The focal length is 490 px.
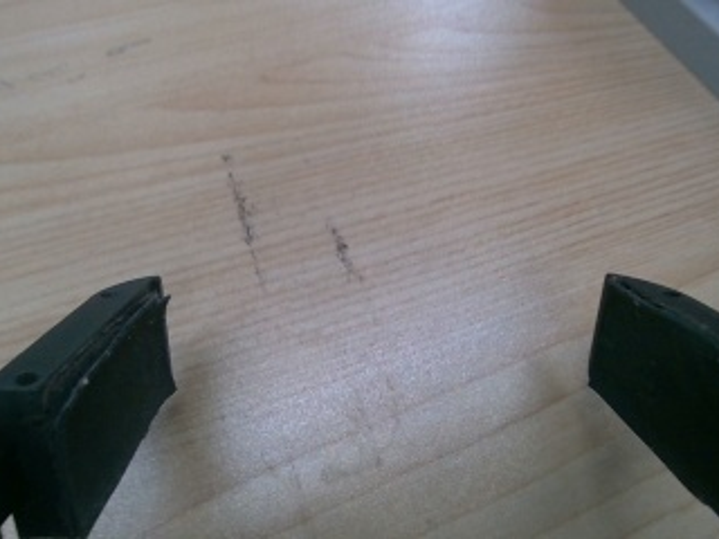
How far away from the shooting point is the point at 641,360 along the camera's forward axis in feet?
0.272

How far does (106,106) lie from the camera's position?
5.48 inches

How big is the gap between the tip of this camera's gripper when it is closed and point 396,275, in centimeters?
1.1

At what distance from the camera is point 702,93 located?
15.1 centimetres

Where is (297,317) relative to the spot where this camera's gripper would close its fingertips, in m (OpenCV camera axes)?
(-0.016, 0.004, 0.000)

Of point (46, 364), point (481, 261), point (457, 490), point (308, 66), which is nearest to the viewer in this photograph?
point (46, 364)

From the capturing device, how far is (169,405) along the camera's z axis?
103 millimetres

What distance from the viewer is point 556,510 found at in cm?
9.9

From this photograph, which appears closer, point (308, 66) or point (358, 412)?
point (358, 412)

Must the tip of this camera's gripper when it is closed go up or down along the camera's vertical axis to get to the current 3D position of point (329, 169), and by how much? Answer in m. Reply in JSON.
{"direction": "up", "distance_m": 0.035}

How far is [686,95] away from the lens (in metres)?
0.151

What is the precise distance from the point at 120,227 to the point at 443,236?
0.272ft

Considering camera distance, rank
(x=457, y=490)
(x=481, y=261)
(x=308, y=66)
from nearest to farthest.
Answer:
(x=457, y=490) → (x=481, y=261) → (x=308, y=66)

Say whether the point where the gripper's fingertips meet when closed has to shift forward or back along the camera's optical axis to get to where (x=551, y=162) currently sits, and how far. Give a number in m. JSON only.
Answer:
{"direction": "forward", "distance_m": 0.023}

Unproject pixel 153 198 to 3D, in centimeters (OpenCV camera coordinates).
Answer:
(-5.5, -1.9, 12.6)

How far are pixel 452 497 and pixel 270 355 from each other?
0.048m

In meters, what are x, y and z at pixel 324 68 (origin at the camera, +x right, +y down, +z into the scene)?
(-0.011, -0.062, 0.149)

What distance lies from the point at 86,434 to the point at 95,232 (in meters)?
0.074

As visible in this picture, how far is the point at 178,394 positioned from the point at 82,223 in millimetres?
54

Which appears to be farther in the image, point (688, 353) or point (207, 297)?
point (207, 297)

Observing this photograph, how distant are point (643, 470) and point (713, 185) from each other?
0.080 metres

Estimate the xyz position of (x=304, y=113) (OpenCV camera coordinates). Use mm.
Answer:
(-16, -45, 141)

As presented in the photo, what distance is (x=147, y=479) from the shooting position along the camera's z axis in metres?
0.097

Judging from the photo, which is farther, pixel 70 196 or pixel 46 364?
pixel 70 196

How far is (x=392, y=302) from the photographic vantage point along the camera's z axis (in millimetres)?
117

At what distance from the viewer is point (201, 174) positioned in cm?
13.0

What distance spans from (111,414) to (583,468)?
0.299 feet
